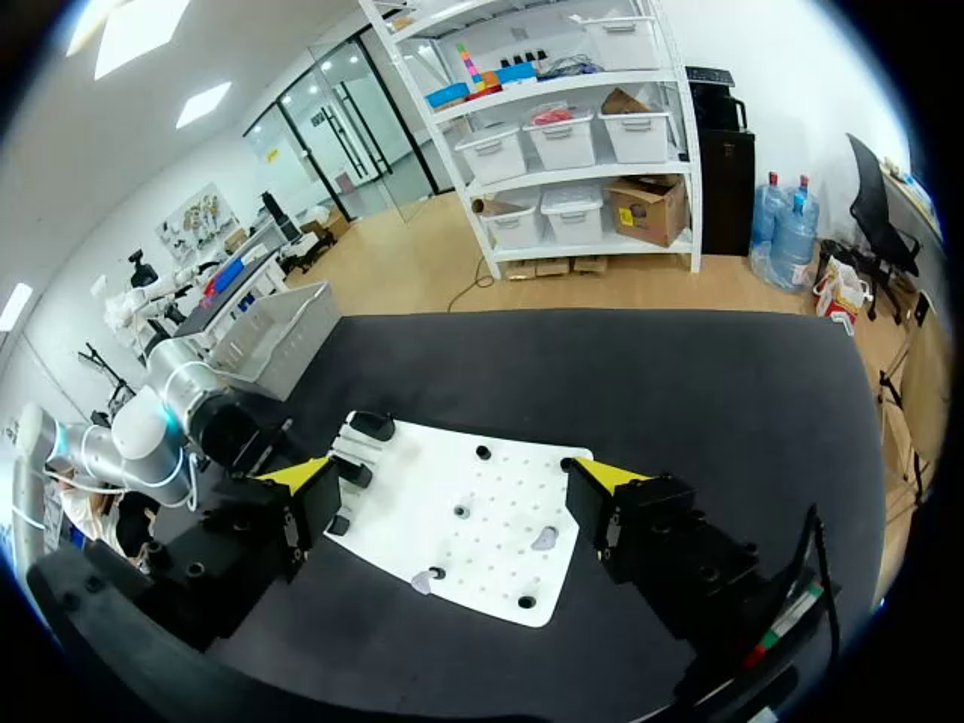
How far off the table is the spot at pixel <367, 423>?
30 mm

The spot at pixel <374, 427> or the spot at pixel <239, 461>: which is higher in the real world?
The spot at pixel <239, 461>

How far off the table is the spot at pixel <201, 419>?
162 mm

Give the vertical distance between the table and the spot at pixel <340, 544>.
0 mm

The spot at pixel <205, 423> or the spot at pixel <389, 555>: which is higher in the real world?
The spot at pixel <205, 423>

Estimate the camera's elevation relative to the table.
269 mm

